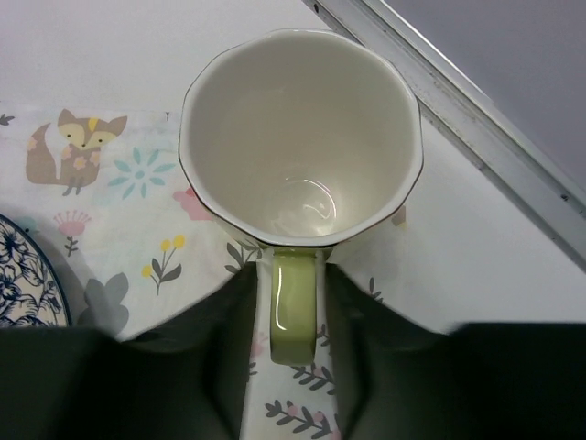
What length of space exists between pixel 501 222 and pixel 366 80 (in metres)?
0.15

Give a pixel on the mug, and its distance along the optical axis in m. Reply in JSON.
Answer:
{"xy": [301, 137], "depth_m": 0.162}

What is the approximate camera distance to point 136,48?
0.27 m

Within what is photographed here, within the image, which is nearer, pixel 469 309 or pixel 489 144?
pixel 469 309

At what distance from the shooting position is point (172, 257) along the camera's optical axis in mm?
220

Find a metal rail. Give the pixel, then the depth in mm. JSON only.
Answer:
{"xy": [476, 118], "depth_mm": 249}

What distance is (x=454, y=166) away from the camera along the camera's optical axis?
236 mm

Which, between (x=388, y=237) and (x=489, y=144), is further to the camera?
(x=489, y=144)

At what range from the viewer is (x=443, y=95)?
255 millimetres

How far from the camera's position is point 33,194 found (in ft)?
0.77

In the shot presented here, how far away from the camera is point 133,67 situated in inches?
10.29

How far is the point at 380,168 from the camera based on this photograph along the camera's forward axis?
0.14 m

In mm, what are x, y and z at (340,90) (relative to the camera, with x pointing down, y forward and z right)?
(-49, 139, 19)

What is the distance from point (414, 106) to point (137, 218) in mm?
179

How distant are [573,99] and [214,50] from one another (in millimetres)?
231

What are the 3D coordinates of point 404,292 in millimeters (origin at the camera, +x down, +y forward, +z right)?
(44, 213, 68)

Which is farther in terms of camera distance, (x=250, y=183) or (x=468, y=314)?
(x=468, y=314)

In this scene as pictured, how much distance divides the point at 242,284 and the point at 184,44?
22.4cm

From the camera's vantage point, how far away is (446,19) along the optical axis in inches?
9.29
